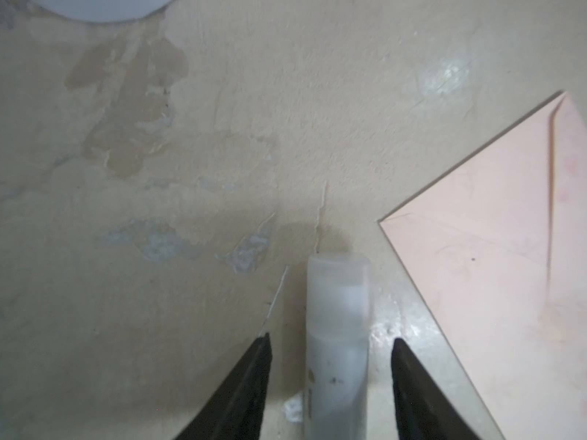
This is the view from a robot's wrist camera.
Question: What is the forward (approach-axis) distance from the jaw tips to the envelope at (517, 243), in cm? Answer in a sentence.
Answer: The approach depth from the fingertips to the envelope at (517, 243) is about 3.8 cm.

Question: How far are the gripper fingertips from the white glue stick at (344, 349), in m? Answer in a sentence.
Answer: The white glue stick at (344, 349) sits 0.009 m from the gripper's fingertips.

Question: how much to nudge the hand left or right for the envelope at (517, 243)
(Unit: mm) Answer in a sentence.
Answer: The left/right gap between the gripper fingers and the envelope at (517, 243) measures 93 mm right.

